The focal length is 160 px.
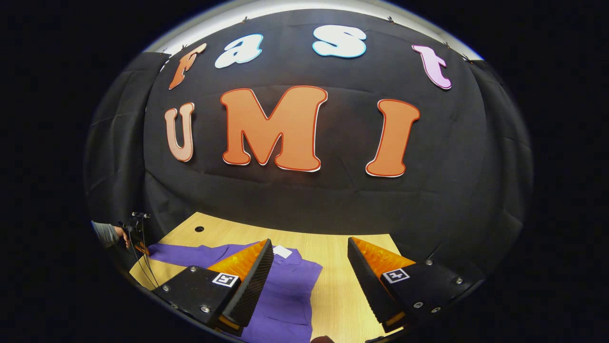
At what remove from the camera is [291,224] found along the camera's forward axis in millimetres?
664

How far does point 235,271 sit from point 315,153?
42.9 centimetres

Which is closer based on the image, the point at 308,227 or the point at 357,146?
the point at 357,146

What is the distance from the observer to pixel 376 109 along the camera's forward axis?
389 mm

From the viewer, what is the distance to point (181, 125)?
47.0 centimetres

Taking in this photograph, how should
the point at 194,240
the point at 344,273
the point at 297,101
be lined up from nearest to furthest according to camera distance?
the point at 297,101
the point at 344,273
the point at 194,240

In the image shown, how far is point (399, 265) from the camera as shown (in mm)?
76

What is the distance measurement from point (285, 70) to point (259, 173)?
407 mm

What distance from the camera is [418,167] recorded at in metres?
0.460

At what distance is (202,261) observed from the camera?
39.8 cm

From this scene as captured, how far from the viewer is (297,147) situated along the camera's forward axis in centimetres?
46.2

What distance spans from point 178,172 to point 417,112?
1.062 meters

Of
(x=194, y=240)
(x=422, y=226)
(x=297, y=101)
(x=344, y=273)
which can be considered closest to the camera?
(x=297, y=101)

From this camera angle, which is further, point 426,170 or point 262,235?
point 262,235

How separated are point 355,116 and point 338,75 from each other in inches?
6.20

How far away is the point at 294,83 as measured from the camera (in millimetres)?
381

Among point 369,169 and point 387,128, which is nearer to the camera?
point 387,128

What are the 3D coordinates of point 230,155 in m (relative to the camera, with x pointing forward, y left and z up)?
(0.496, 0.266, 0.084)

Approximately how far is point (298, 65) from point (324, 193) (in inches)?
19.95

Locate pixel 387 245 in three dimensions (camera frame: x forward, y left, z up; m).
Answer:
(0.584, -0.388, -0.374)

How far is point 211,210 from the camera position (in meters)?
0.683

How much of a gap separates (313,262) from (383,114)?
632mm

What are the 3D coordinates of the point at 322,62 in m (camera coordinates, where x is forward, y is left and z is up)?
(0.342, -0.051, 0.397)
